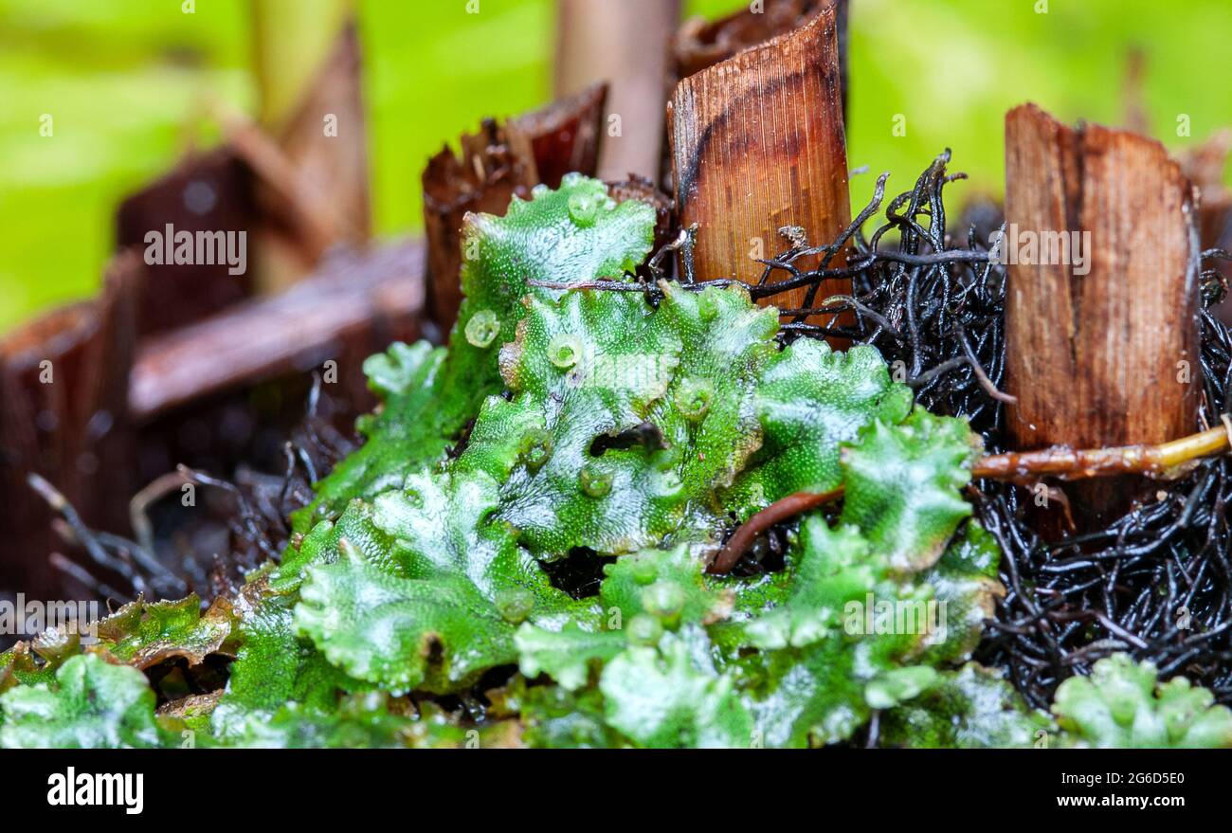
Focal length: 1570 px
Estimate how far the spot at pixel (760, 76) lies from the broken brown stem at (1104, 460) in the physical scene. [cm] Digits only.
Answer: 3.8
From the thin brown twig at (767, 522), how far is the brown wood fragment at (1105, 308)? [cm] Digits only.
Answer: 2.7
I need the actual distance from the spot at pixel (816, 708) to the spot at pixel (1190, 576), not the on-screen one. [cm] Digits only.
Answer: 3.0
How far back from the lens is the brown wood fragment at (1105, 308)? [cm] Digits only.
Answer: 10.7
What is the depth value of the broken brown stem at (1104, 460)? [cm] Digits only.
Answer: 10.8
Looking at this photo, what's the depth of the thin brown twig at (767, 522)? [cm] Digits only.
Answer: 10.9
